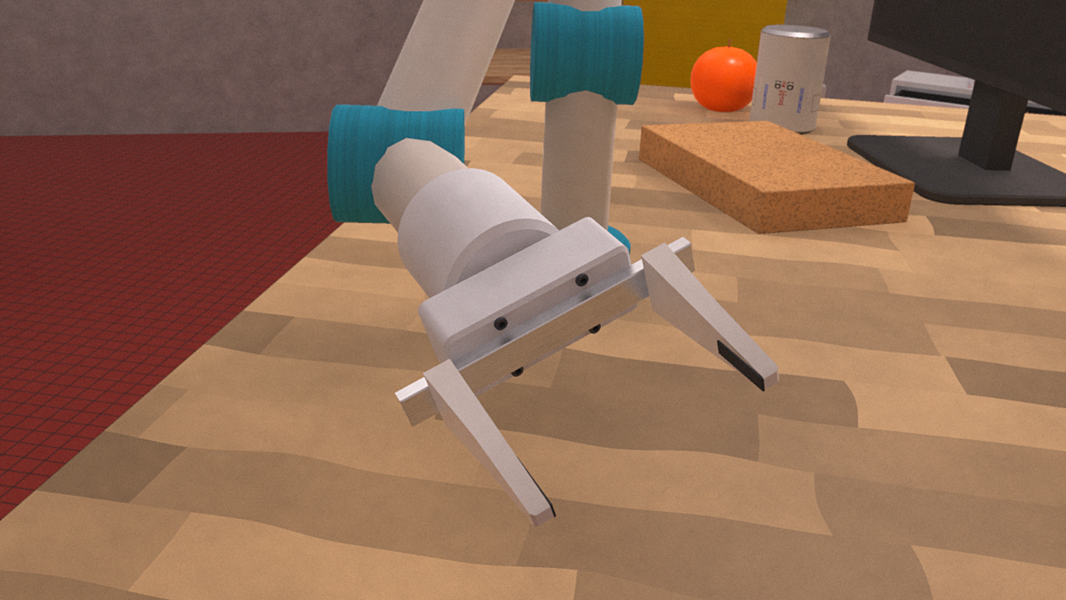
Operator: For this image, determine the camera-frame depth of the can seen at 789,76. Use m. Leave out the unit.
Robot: 1.013
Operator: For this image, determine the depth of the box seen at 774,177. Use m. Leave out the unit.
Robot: 0.751
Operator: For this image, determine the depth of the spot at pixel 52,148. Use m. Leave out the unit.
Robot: 3.298
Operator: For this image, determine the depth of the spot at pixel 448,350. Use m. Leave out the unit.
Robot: 0.329
